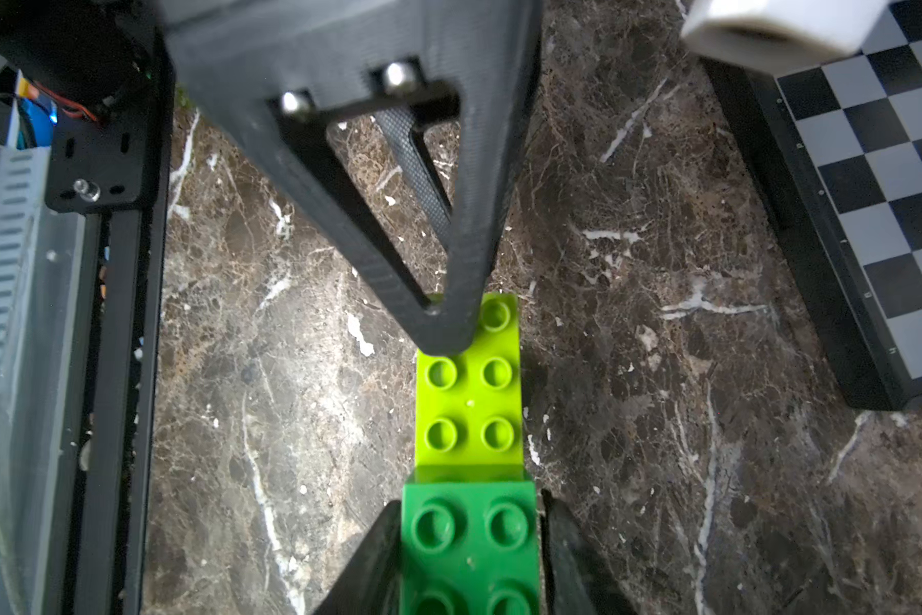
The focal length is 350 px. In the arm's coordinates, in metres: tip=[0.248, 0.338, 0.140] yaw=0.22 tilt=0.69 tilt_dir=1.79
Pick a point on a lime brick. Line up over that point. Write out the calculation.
Lime brick: at (470, 419)
Spot straight below the gripper: (472, 513)
Gap right in the picture ≈ -0.001 m
Gap up in the picture ≈ 0.023 m
Picture right, in the arm's axes = (cos(yaw), sin(yaw)) = (cos(0.22), sin(0.22)) = (0.976, 0.218)
Picture up, in the arm's axes = (-sin(yaw), cos(yaw)) = (-0.218, 0.976)
Move = gap right × picture right + gap up × picture up = -0.001 × (0.976, 0.218) + 0.023 × (-0.218, 0.976) = (-0.006, 0.022) m
New position = tip + move = (0.248, 0.338) + (-0.006, 0.022) = (0.242, 0.360) m
Distance to move = √((-0.006)² + 0.022²) = 0.023 m
Lined up already (within 0.02 m)? 0.023 ≥ 0.02, so no
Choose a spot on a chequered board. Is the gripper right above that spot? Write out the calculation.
Chequered board: at (880, 105)
Spot straight below the gripper: (472, 513)
Gap right in the picture ≈ 0.263 m
Gap up in the picture ≈ 0.205 m
Picture right, in the arm's axes = (cos(yaw), sin(yaw)) = (cos(0.22), sin(0.22)) = (0.976, 0.218)
Picture up, in the arm's axes = (-sin(yaw), cos(yaw)) = (-0.218, 0.976)
Move = gap right × picture right + gap up × picture up = 0.263 × (0.976, 0.218) + 0.205 × (-0.218, 0.976) = (0.212, 0.257) m
New position = tip + move = (0.248, 0.338) + (0.212, 0.257) = (0.460, 0.595) m
Distance to move = √(0.212² + 0.257²) = 0.333 m
Lined up (within 0.02 m)? 0.333 ≥ 0.02, so no
